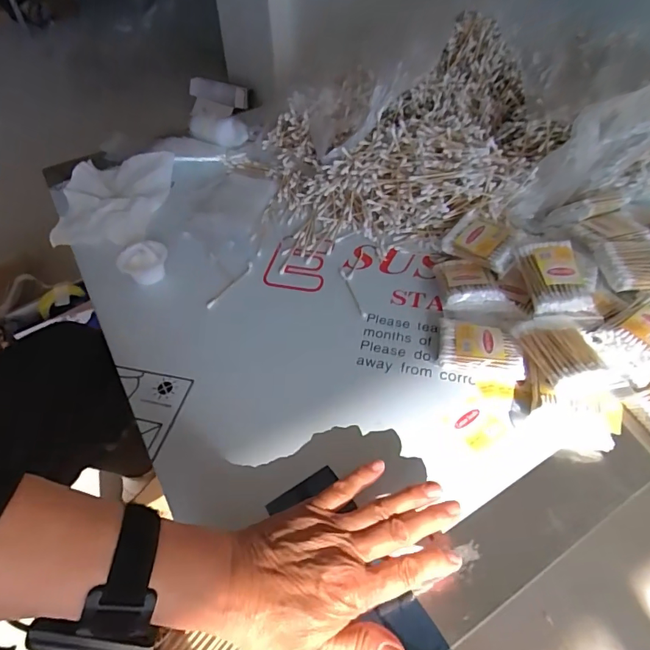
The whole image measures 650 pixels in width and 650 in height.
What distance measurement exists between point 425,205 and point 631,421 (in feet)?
0.968

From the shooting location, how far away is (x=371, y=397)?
1.353 feet

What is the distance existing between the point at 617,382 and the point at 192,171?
0.588 meters

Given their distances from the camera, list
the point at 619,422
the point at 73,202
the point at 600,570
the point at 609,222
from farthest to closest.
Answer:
the point at 600,570 > the point at 73,202 > the point at 609,222 > the point at 619,422

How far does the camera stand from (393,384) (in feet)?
1.385

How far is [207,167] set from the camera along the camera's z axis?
0.667 metres

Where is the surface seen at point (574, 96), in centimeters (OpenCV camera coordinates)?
(30.9, -28.3, 56.2)

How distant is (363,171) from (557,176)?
0.219 meters

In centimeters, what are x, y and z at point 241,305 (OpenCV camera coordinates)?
(-9.2, -2.1, 49.6)

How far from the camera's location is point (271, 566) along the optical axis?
284 millimetres

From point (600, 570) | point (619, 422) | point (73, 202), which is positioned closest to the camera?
point (619, 422)

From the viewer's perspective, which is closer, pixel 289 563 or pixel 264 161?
pixel 289 563

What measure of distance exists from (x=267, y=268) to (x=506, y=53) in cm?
49.6

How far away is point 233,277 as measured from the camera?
52.3 centimetres

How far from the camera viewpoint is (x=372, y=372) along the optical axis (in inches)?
16.98

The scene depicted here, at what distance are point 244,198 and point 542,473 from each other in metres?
0.473

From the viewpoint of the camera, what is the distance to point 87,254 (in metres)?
0.559

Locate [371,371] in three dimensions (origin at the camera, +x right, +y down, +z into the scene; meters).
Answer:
(0.044, 0.044, 0.432)

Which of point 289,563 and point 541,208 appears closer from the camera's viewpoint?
point 289,563

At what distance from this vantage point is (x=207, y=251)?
54.9 cm

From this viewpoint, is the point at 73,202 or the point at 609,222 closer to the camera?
the point at 609,222

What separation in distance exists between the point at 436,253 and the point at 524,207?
0.406 ft

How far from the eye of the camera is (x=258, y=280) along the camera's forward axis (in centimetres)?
51.6
